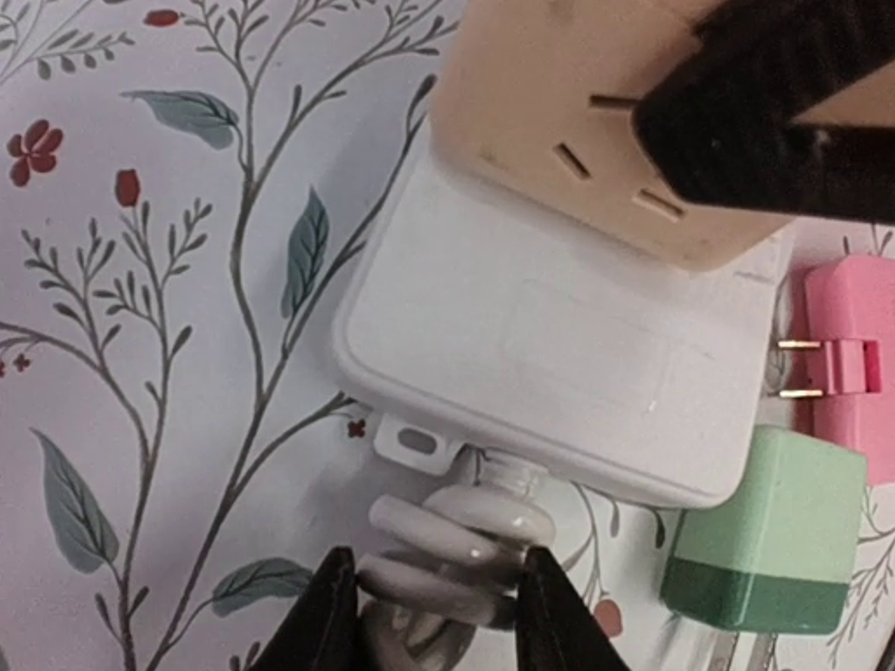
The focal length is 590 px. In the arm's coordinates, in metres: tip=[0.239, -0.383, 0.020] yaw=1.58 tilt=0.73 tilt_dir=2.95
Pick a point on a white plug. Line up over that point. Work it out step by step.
White plug: at (499, 326)
Going straight down, the gripper lands at: (439, 577)
Offset right in the picture ≈ 0.006 m
Offset up in the picture ≈ 0.042 m
Picture right, in the arm's axes = (cos(yaw), sin(yaw)) = (cos(1.58), sin(1.58)) = (-0.009, 1.000)
Picture up, in the arm's axes = (-sin(yaw), cos(yaw)) = (-1.000, -0.009)
Move = offset right × picture right + offset up × picture up = 0.006 × (-0.009, 1.000) + 0.042 × (-1.000, -0.009) = (-0.042, 0.006) m
New position = tip + move = (0.239, -0.383) + (-0.042, 0.006) = (0.197, -0.377) m
Length of the move = √((-0.042)² + 0.006²) = 0.042 m
Already lined up (within 0.02 m)? 0.042 ≥ 0.02, so no
